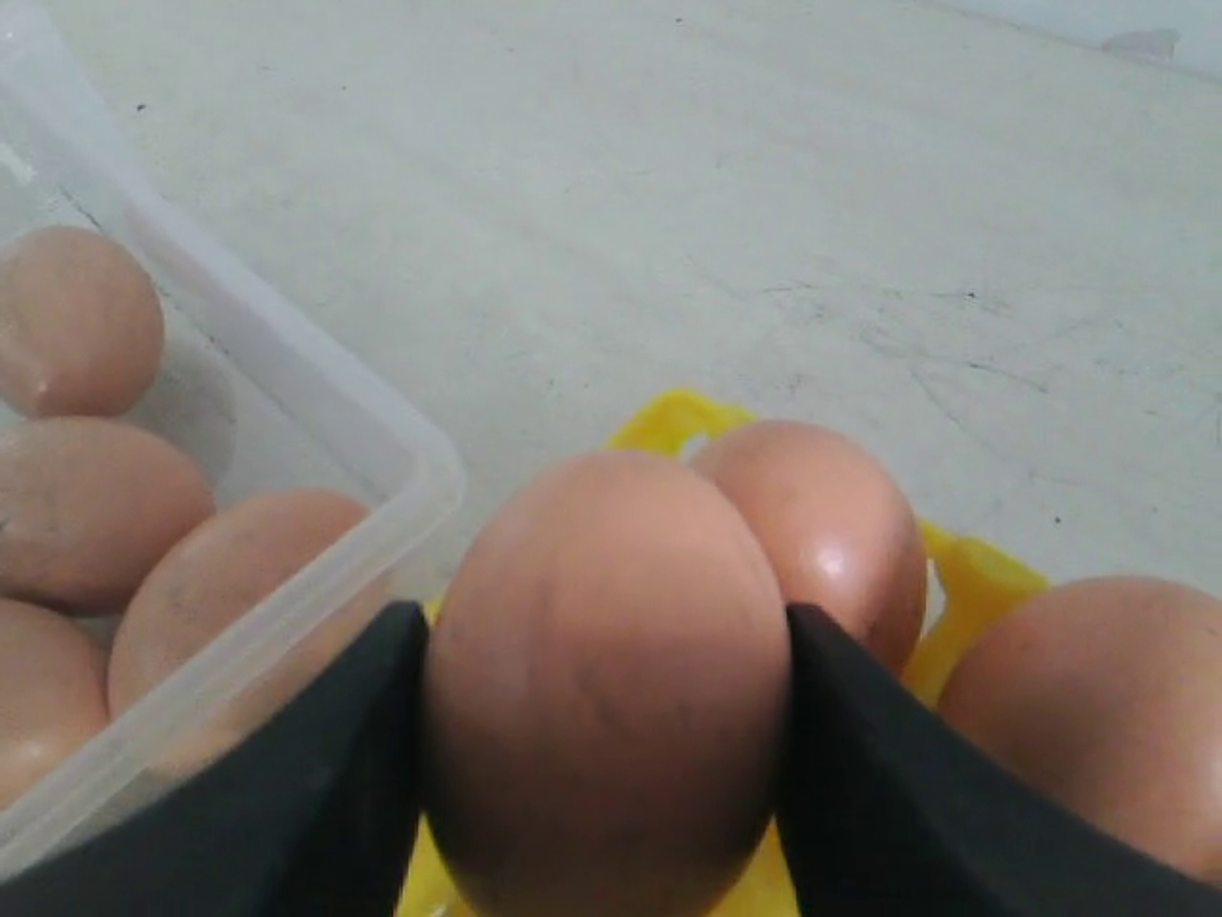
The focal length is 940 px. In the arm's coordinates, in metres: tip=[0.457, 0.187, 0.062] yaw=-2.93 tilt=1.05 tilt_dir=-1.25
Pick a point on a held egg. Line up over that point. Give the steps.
Held egg: at (606, 669)
Going straight down, the gripper lands at: (604, 668)
Gap right in the image ≈ 0.005 m
Gap up in the image ≈ -0.013 m
Image right, in the arm's axes = (cos(yaw), sin(yaw)) = (cos(-2.93), sin(-2.93)) = (-0.978, -0.210)
Image up, in the arm's axes = (-sin(yaw), cos(yaw)) = (0.210, -0.978)
Move = gap right × image right + gap up × image up = 0.005 × (-0.978, -0.210) + (-0.013) × (0.210, -0.978) = (-0.008, 0.012) m
Goal = tip + move = (0.457, 0.187) + (-0.008, 0.012) = (0.449, 0.199) m
Length of the move = √((-0.008)² + 0.012²) = 0.014 m
Lined up to begin with (within 0.02 m)? 0.014 < 0.02, so yes
